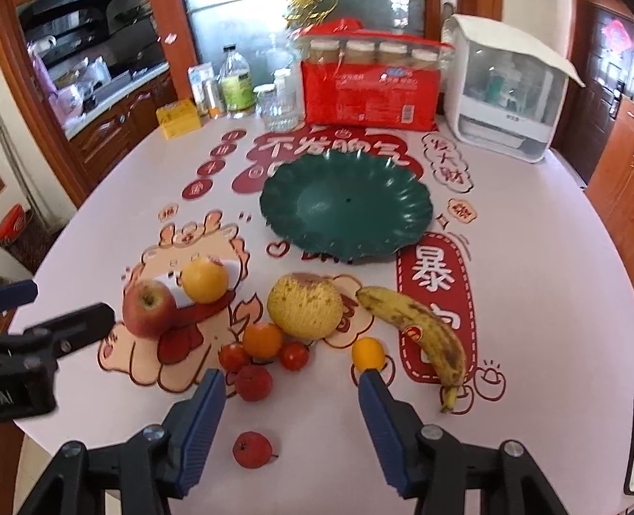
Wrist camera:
depth of the spot at pixel (x=57, y=199)
[inches] Answer: 41.3 inches
am i right that the empty green plate at (x=346, y=203) is further from camera than the melon at (x=305, y=305) Answer: yes
what is distance of the desk at (x=533, y=264) to the camera
[inches] Answer: 13.8 inches
How far away from the viewer does the spot at pixel (x=271, y=48) sit? [inches] Answer: 24.7 inches
I need to know: is the small red fruit at (x=252, y=448) nearer the camera than the spot at pixel (x=407, y=469) is? Answer: no
